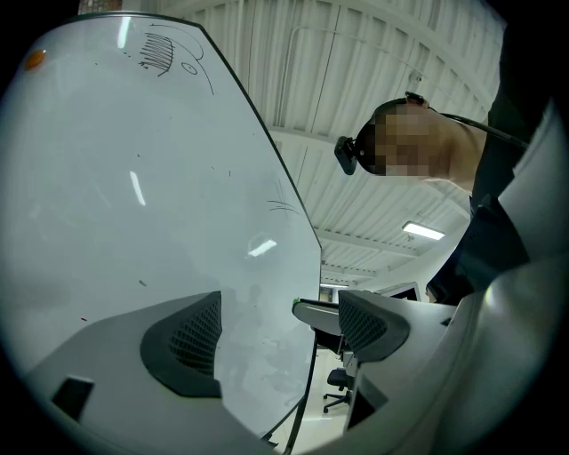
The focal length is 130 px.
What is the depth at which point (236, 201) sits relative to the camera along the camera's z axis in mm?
234

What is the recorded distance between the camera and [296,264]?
47.0 cm

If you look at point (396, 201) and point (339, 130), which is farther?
point (396, 201)

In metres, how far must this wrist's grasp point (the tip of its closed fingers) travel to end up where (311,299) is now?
0.588

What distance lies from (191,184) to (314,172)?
74.27 inches

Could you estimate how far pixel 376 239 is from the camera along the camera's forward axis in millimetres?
2884

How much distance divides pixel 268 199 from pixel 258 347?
347 mm

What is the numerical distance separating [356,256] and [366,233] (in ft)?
3.771

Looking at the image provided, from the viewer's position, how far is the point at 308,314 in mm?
175

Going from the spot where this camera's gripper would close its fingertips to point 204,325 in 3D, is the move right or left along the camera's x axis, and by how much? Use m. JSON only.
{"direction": "left", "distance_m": 0.052}

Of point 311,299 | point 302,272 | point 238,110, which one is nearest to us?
point 238,110

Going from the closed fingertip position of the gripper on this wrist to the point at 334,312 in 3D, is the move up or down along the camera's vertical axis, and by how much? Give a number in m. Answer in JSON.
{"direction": "down", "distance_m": 0.066}

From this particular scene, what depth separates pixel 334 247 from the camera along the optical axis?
11.025 feet

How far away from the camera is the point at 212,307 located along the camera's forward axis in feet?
0.218

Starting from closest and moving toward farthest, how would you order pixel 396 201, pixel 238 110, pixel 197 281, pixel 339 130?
1. pixel 197 281
2. pixel 238 110
3. pixel 339 130
4. pixel 396 201

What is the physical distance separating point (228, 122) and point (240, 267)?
11.57 inches

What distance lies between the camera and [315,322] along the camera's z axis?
165mm

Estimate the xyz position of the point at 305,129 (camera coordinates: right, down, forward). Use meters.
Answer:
(0.238, -1.133, 1.337)

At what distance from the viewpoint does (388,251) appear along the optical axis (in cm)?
293.5

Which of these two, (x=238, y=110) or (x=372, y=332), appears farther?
(x=238, y=110)

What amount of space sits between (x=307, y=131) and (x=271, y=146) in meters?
1.310

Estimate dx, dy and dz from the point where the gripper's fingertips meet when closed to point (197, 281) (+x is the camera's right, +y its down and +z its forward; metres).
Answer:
(-0.120, 0.016, 0.038)

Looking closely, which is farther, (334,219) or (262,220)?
(334,219)

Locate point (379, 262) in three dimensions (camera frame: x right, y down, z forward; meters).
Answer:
(3.044, 1.139, 3.737)

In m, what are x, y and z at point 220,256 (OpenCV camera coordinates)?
(-0.096, 0.044, 0.189)

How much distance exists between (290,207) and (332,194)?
6.004 feet

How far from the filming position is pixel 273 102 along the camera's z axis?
1125 mm
